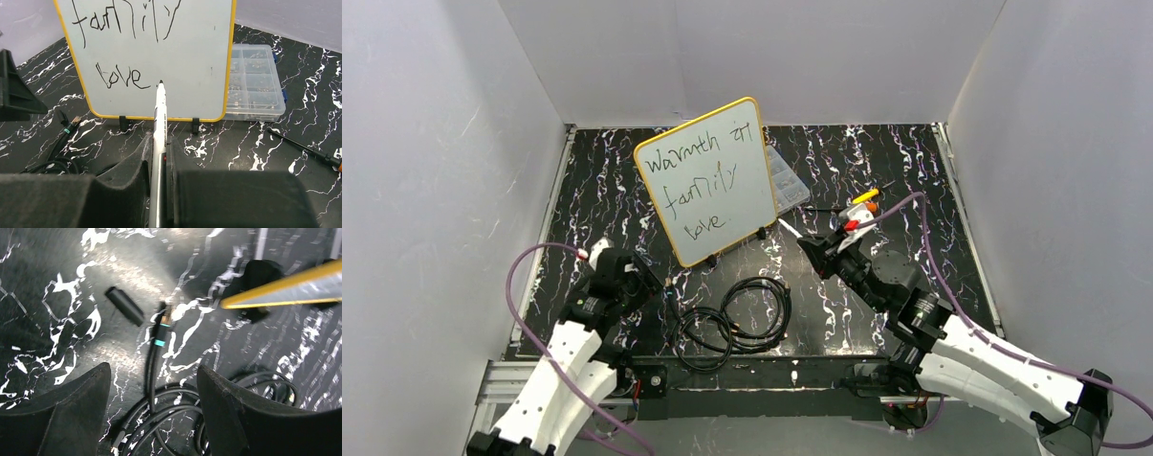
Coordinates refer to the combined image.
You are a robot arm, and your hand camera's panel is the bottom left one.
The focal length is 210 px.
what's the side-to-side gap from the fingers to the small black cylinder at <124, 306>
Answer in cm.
2.6 centimeters left
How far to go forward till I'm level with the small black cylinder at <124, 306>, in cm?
~6.2 centimeters
